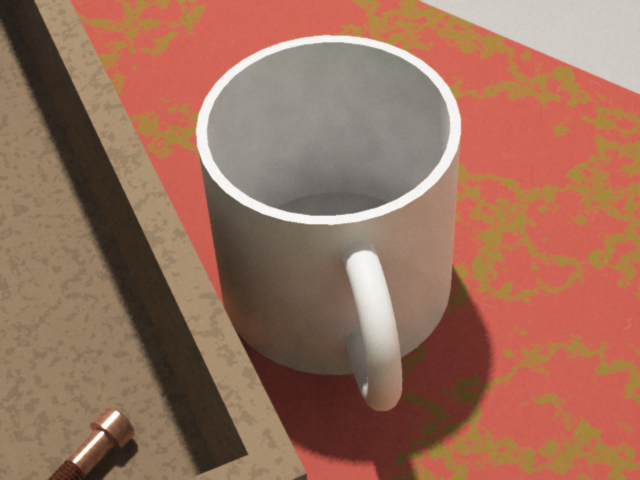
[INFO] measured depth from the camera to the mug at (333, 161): 0.449m
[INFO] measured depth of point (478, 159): 0.475m
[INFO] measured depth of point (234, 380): 0.327m
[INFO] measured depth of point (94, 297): 0.437m
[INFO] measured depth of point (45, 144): 0.484m
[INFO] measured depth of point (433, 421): 0.404m
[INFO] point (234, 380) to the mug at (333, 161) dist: 0.140m
